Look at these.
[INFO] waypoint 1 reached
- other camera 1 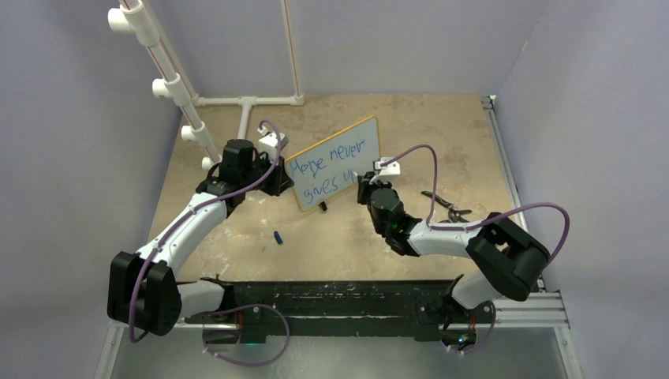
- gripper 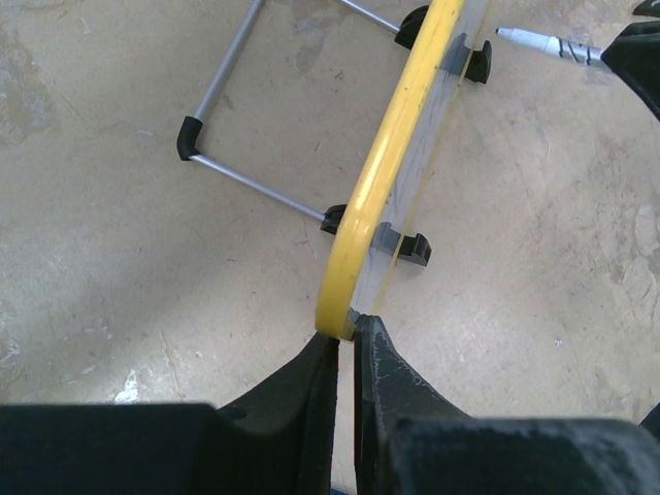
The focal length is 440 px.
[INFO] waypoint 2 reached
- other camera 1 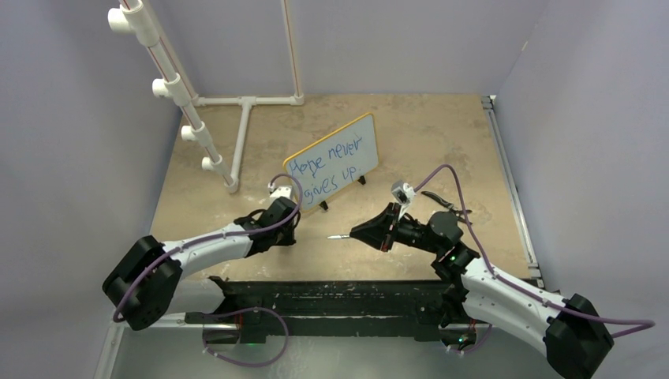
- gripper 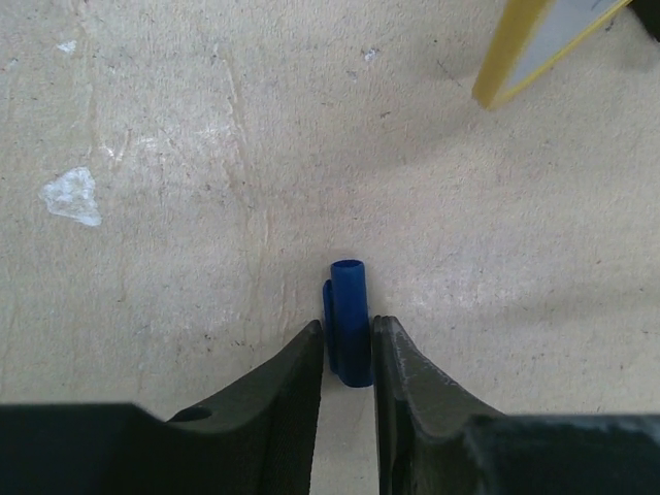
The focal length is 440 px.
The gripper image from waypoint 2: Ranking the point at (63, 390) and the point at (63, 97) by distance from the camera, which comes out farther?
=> The more distant is the point at (63, 390).
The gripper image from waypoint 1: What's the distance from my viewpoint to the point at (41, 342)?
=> About 25.9 cm from the camera.
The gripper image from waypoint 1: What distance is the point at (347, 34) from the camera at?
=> Around 31.4 cm.
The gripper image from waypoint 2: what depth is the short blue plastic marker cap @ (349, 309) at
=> I'd estimate 14.2 cm.
